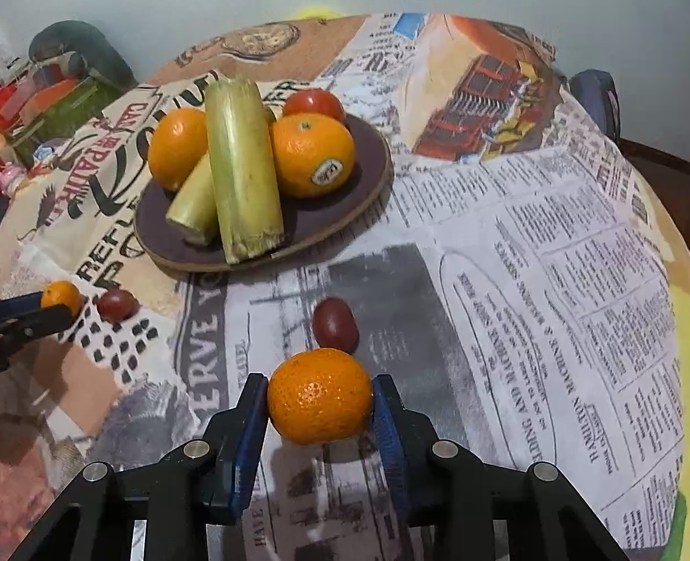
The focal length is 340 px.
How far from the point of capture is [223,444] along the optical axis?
75 mm

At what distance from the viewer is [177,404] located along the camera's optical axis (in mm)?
143

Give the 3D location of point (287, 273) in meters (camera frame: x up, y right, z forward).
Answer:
(0.004, -0.032, 0.188)

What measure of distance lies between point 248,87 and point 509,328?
0.638 ft

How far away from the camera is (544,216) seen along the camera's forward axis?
0.646 ft

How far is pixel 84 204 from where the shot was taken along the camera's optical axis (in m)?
0.27

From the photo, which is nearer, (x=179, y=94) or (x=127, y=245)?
(x=127, y=245)

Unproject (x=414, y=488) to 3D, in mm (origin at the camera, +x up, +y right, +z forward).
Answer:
(-45, 16, 65)

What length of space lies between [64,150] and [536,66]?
653 millimetres

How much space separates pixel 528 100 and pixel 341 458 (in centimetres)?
38.2

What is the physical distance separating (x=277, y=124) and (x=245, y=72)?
30.6 centimetres

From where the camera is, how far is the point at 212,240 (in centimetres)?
20.6

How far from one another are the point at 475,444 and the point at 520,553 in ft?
0.26

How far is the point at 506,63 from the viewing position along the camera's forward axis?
1.111 ft

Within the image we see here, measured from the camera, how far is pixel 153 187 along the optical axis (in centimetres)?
24.5

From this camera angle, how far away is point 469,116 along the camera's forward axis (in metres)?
0.27

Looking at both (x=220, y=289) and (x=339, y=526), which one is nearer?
(x=339, y=526)

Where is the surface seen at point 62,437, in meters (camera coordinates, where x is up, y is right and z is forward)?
(-0.086, -0.156, 0.127)

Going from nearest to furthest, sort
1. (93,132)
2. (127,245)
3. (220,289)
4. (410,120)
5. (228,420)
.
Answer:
(228,420)
(220,289)
(127,245)
(410,120)
(93,132)

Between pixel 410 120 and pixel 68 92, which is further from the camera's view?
pixel 68 92

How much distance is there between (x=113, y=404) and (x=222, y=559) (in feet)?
0.33

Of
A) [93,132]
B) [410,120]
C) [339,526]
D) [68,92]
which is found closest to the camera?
[339,526]

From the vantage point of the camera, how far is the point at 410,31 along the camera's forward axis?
406 mm
